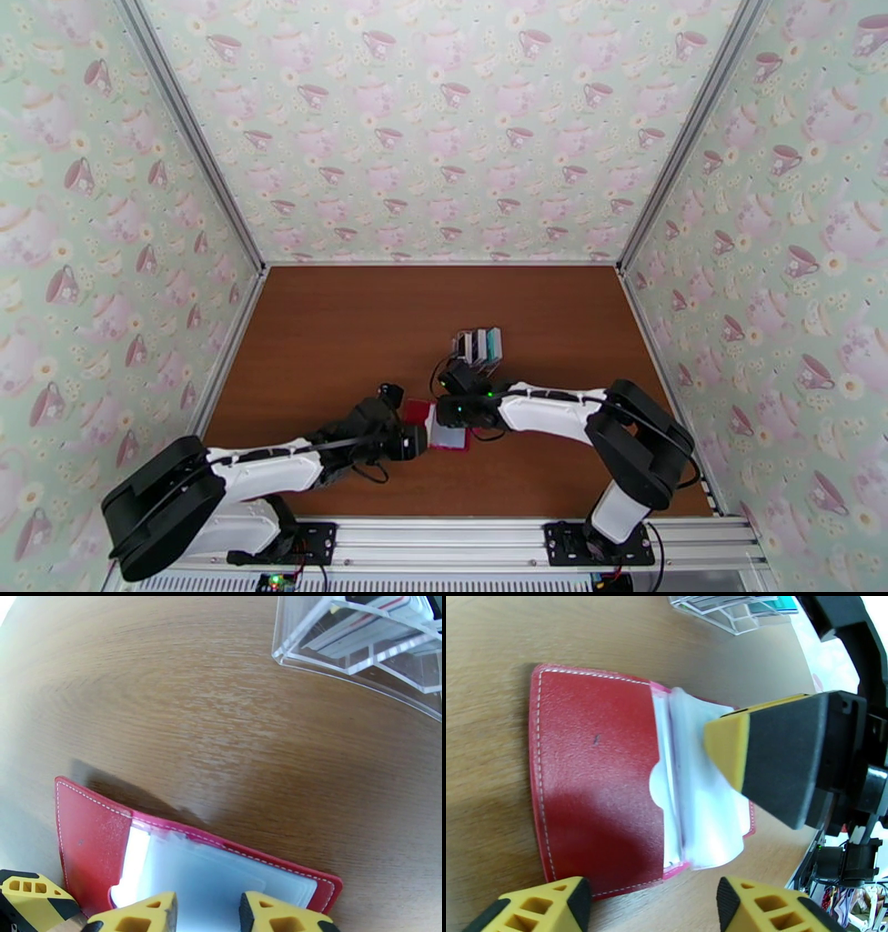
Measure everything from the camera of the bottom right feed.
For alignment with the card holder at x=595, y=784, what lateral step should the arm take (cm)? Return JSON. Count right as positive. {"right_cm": -2.7}
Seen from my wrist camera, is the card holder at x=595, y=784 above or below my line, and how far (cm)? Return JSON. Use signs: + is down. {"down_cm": -3.5}
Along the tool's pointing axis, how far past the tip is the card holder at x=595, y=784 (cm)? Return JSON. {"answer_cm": 2.4}
